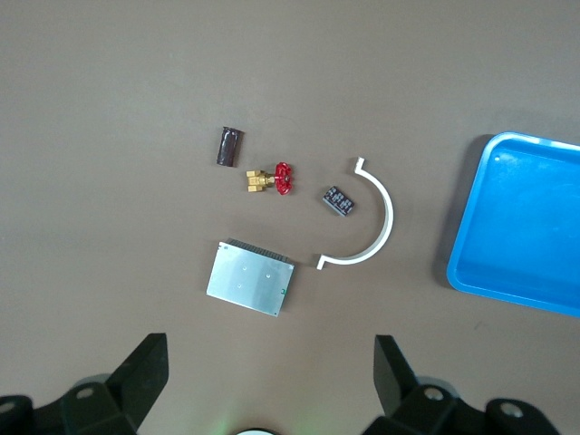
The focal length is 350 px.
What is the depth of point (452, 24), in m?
0.535
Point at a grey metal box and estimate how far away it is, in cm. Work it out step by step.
Position in the image: (250, 276)
Edges: (214, 265), (286, 288)
Size in the image = √((286 − 214)² + (288 − 265)²) = 76 px
True size ≈ 12.8 cm
Distance from the camera = focal length × true size / size in the image = 350 × 12.8 / 76 = 58.9 cm
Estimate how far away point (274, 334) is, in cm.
64.9
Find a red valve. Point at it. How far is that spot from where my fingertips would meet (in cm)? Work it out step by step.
Where the fingertips would meet: pixel (270, 354), depth ≈ 16.4 cm
Red valve: pixel (283, 177), depth ≈ 55.2 cm
Ahead = object depth − fingertip depth = 55.2 − 16.4 = 38.8 cm
Right of the fingertips ≈ -0.5 cm
Down from the fingertips ≈ -13.1 cm
Straight-line distance = √(ahead² + right² + down²) = √(38.8² + (-0.5)² + (-13.1)²) = 41.0 cm
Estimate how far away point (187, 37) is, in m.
0.564
